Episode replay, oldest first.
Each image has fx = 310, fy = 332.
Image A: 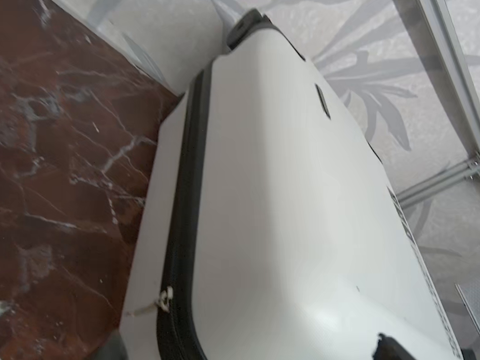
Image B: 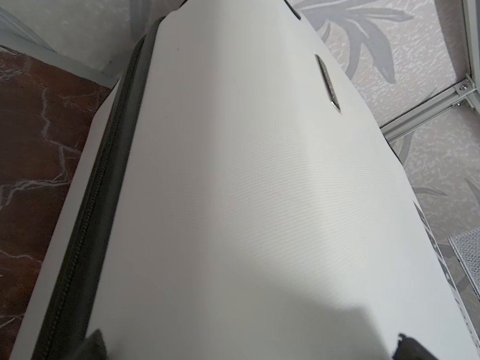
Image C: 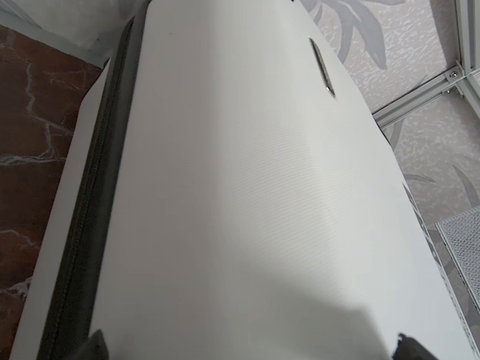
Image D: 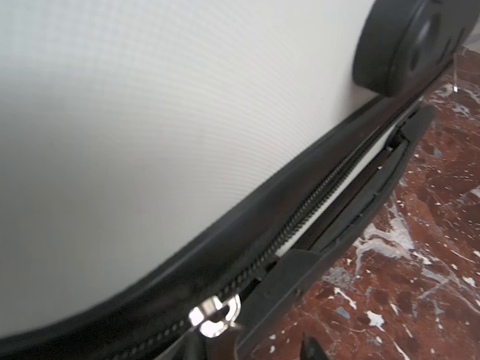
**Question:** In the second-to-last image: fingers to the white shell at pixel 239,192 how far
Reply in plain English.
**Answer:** 0.048 meters in a straight line.

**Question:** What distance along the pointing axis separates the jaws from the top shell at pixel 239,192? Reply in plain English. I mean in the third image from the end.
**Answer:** It's 0.028 meters.

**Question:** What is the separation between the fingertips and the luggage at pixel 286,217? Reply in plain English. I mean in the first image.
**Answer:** Looks like 0.106 meters.

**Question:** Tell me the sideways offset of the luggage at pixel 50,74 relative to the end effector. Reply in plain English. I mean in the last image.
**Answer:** 0.026 meters left to line up with the luggage at pixel 50,74.

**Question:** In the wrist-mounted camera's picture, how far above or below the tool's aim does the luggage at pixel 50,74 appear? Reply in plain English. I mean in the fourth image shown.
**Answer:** 0.081 meters up relative to the gripper axis.

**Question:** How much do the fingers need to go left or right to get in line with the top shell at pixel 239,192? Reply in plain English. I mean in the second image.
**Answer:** Just about 0.002 meters left.

